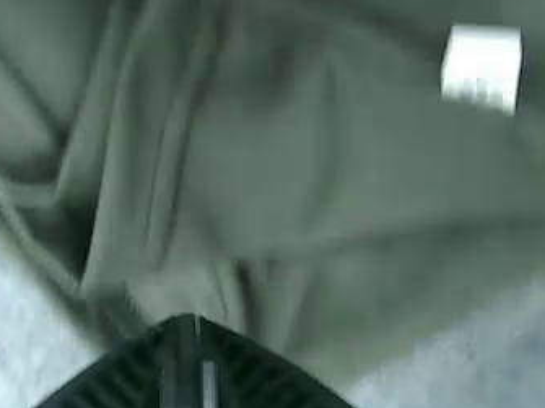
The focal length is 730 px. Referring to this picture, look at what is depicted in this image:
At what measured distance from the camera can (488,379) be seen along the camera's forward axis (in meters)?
0.217

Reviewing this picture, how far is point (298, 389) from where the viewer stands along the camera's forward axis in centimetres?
11.1

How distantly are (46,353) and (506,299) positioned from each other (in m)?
0.133

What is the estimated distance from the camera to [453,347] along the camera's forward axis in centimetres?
21.3

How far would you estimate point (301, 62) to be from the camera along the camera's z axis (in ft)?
0.533

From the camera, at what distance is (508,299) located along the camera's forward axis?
210mm

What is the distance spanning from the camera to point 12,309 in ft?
0.683

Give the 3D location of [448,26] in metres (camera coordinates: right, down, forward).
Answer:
(0.038, -0.039, 0.163)

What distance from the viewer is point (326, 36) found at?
0.533 ft

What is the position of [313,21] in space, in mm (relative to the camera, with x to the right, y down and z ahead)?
(9, -40, 162)

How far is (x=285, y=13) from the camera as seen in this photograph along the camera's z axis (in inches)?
6.37

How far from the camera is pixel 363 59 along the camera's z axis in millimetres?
163

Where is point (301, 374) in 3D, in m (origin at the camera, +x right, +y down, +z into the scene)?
(0.005, 0.027, 0.115)
